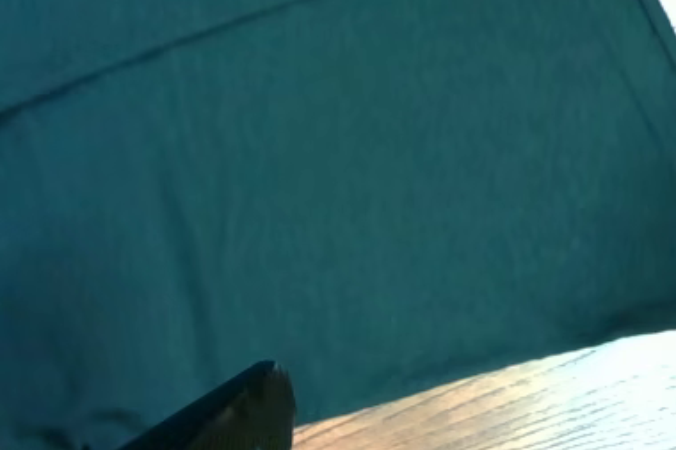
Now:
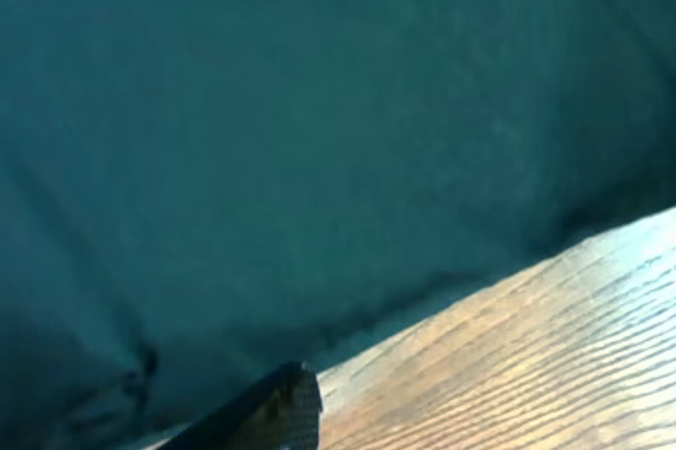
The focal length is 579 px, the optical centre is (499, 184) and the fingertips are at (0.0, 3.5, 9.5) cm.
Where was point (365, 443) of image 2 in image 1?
out of view
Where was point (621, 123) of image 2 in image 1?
[666, 258]
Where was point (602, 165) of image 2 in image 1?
[645, 285]
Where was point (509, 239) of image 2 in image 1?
[562, 325]
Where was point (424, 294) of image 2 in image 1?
[480, 357]
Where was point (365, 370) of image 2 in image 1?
[400, 415]
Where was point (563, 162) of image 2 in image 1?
[617, 276]
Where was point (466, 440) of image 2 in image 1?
out of view
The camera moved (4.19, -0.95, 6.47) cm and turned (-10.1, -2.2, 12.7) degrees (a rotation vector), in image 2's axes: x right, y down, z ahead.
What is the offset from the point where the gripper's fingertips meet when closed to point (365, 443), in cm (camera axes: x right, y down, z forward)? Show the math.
Same point in image 1: out of view, so can't triangulate
Depth ~ 28.4 cm
Right of the camera = (x - centre x) * depth / focal length = (365 - 499) * 28.4 / 579 = -6.6 cm
Down from the camera = (y - centre y) * depth / focal length = (443 - 184) * 28.4 / 579 = 12.7 cm
Offset = (right, down, depth) - fingertips = (-6.6, 12.7, 28.4) - (0.0, 3.5, 9.5) = (-6.6, 9.2, 18.9) cm
Between the fingers? no
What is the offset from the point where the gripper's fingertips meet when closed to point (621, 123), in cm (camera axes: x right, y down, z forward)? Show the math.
Same point in image 1: (666, 258)
Lens distortion: small
With the camera's turn undone = (666, 258) rotated by (10.1, 2.2, -12.7) degrees = (691, 115)
Shift in x = 691 - 621 = 70 px
Pixels from centre = 691 - 499 = 192 px
Depth = (focal length * move right - pixels from centre * move ahead) / shift = (579 * 4.19 - 192 * 6.47) / 70 = (2426.01 - 1242.24) / 70 = 1183.77 / 70 = 16.9 cm
Right of the camera = (x - centre x) * depth / focal length = (621 - 499) * 16.9 / 579 = 3.6 cm
Down from the camera = (y - centre y) * depth / focal length = (123 - 184) * 16.9 / 579 = -1.8 cm
Offset = (right, down, depth) - fingertips = (3.6, -1.8, 16.9) - (0.0, 3.5, 9.5) = (3.6, -5.3, 7.4) cm
Between the fingers? no
